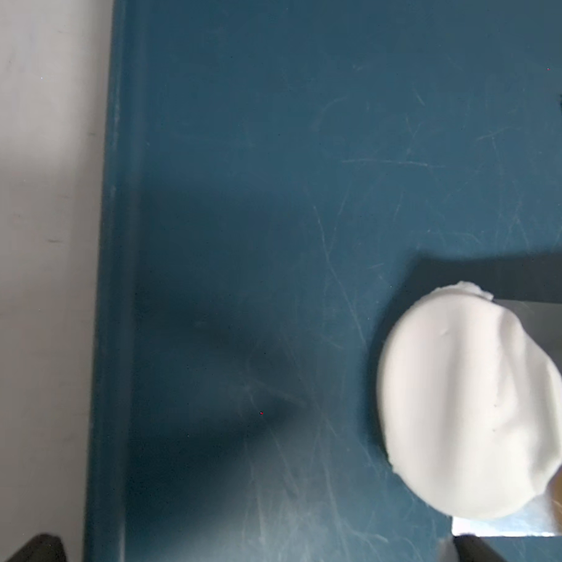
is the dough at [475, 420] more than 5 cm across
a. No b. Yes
b
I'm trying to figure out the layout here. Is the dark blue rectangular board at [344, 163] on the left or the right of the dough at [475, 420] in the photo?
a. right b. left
b
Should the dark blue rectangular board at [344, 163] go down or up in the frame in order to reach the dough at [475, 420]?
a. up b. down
b
